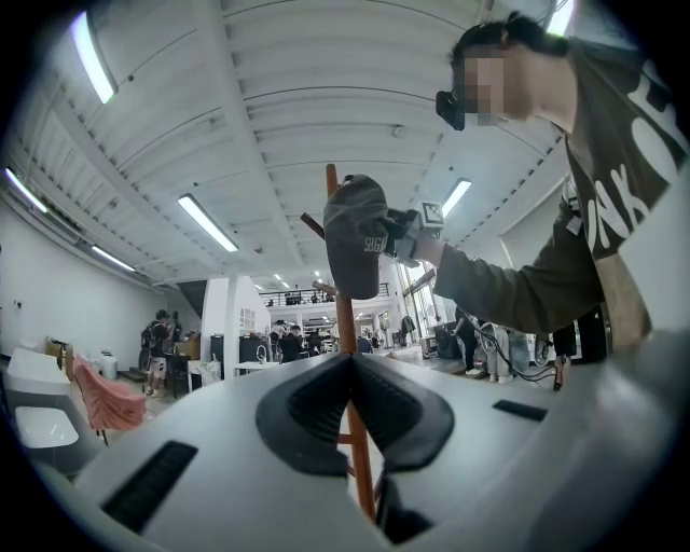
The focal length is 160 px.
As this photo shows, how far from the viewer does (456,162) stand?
5.046 ft

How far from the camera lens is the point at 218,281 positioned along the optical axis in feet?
11.686

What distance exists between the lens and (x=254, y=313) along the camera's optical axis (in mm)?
4955

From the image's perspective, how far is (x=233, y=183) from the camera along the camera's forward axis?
1554 mm

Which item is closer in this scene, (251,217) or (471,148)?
(471,148)

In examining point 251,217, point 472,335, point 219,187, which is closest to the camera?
point 219,187

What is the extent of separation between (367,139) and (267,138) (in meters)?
0.959

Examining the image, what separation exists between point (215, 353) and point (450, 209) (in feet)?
16.429

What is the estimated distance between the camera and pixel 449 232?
3091mm

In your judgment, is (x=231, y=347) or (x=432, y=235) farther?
(x=231, y=347)

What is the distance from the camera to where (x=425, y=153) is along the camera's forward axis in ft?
4.840

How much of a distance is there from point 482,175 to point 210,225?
12.285ft

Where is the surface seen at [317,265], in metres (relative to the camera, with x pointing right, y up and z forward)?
(-0.639, 0.200, 3.527)

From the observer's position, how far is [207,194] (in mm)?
1568

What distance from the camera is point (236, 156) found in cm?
126.0

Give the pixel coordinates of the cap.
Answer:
(355,233)

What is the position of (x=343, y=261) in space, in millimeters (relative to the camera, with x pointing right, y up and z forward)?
(-5, 22, 265)

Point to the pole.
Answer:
(346, 322)

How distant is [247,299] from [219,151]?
4.324 m
